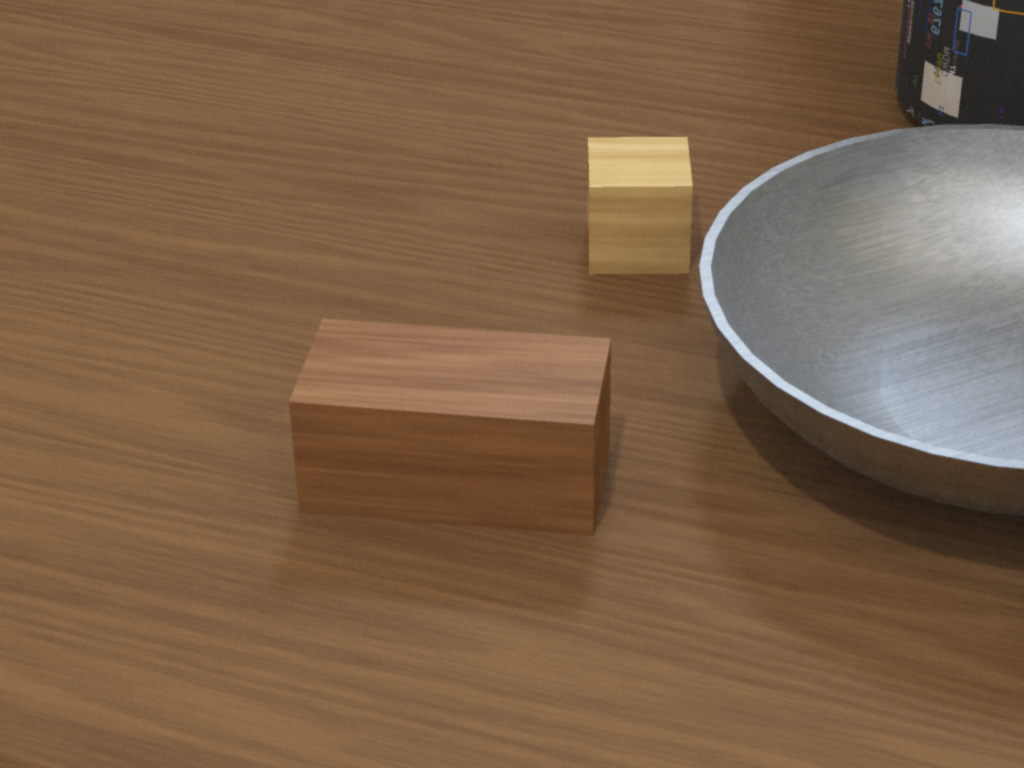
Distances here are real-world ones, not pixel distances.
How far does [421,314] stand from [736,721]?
190 millimetres

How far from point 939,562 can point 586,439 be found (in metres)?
0.09

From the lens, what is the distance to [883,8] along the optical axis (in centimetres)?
80.1

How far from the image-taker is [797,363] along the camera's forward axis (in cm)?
59.3

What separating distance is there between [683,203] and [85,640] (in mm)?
226

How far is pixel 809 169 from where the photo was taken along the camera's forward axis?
62.2 cm

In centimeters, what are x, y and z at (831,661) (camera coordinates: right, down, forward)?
(7.6, 6.6, 50.8)

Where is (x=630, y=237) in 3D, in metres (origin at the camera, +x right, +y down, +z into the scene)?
(0.036, -0.044, 0.644)

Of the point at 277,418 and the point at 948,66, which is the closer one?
the point at 277,418

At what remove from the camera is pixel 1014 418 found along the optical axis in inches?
22.84

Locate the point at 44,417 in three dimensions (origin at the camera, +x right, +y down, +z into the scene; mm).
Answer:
(-130, 9, 595)

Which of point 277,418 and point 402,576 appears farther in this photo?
point 277,418

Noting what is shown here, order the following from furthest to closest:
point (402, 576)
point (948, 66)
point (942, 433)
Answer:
point (948, 66) > point (942, 433) > point (402, 576)

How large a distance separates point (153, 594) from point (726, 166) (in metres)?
0.27

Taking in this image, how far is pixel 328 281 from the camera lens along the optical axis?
65.0cm

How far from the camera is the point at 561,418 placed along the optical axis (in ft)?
1.74

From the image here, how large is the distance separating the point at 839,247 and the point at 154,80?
0.884 ft

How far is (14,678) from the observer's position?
20.00 inches

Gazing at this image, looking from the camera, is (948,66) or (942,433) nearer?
(942,433)

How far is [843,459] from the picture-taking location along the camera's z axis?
0.53 meters

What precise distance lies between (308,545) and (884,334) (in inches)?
7.12

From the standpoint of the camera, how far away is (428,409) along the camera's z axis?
534 mm

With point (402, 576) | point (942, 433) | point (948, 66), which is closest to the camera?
point (402, 576)
